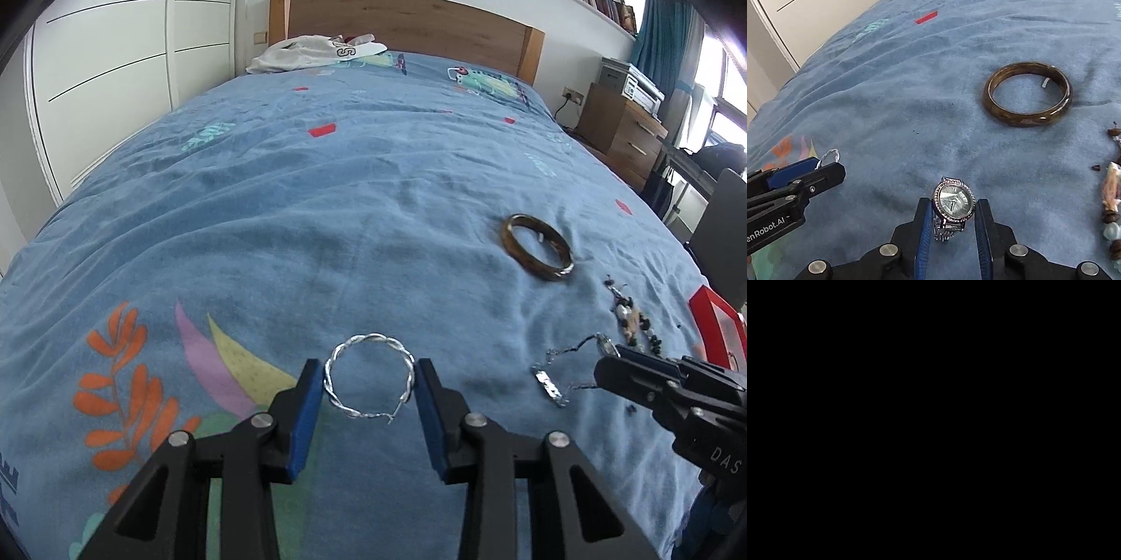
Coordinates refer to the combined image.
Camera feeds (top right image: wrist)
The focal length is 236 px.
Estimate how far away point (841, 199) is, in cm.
18.6
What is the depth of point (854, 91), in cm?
27.8
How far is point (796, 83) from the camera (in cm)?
47.8
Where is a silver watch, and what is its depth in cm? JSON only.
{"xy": [954, 203], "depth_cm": 11.5}
